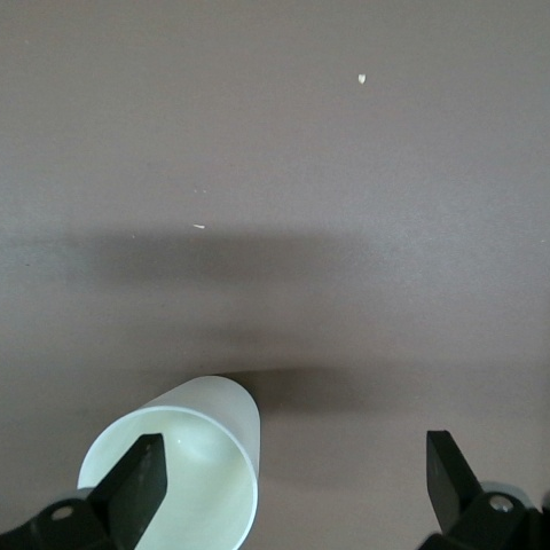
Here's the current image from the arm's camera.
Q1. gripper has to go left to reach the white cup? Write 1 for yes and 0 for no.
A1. 1

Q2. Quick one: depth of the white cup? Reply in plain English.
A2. In camera coordinates, the white cup has a depth of 9.0 inches.

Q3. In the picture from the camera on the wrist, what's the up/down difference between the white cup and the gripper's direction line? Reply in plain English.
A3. The vertical component of the white cup's offset from the gripper axis, in the wrist image, is 2.7 inches down.

